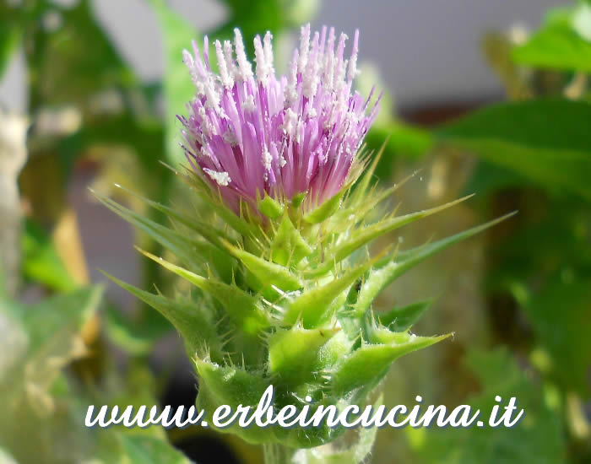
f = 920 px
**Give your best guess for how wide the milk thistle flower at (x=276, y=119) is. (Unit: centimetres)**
roughly 2.3 cm

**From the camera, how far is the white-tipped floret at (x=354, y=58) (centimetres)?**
roughly 10.7 cm

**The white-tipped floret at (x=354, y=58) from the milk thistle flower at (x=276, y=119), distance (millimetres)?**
roughly 12 mm

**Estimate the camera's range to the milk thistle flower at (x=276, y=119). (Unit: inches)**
roughly 4.1 in

